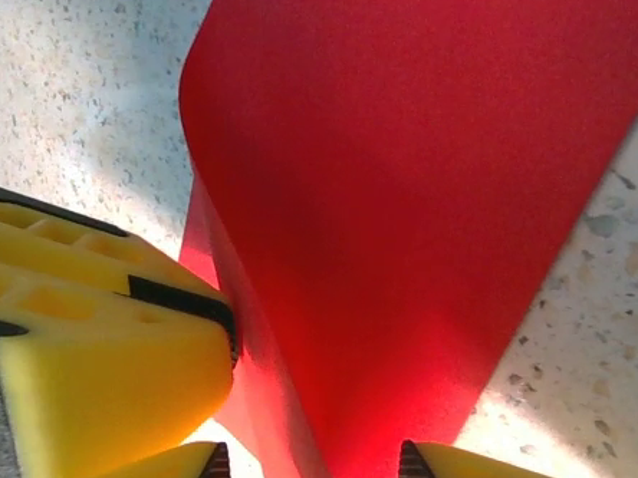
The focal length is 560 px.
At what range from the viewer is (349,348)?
12.6 cm

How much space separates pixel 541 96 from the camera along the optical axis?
86 millimetres

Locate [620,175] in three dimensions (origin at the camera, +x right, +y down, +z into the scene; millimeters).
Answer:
(43, -9, 81)

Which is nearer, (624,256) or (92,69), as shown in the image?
(624,256)

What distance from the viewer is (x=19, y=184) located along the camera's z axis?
0.879ft

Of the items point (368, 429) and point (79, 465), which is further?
point (368, 429)

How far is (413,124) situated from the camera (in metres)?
0.103

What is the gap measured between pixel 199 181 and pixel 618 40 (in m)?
0.107

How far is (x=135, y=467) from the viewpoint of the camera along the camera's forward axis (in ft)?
0.250

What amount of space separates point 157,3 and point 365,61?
76 millimetres

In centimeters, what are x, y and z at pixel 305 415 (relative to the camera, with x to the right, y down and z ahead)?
(-0.3, 4.4, 13.9)

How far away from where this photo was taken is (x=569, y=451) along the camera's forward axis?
0.310 ft

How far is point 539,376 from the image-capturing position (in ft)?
0.314

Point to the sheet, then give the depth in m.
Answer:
[449, 125], 0.098 m

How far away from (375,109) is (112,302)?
0.059m

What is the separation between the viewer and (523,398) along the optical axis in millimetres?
99

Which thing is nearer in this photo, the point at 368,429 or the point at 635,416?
the point at 635,416

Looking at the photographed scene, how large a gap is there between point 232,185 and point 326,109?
38 mm
